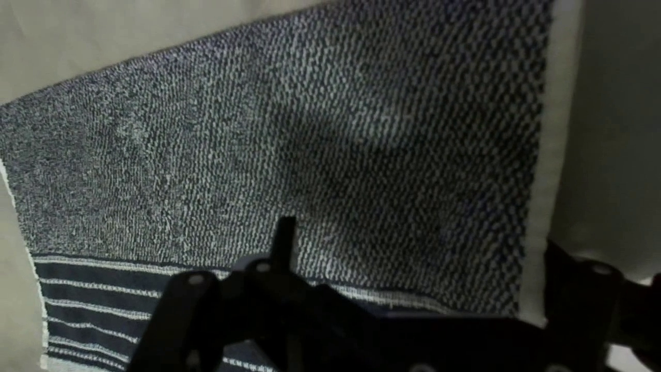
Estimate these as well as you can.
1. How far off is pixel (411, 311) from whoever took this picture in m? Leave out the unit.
0.173
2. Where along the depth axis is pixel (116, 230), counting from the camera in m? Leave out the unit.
0.271
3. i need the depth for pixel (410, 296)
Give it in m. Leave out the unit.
0.172
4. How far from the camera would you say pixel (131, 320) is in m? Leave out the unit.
0.287
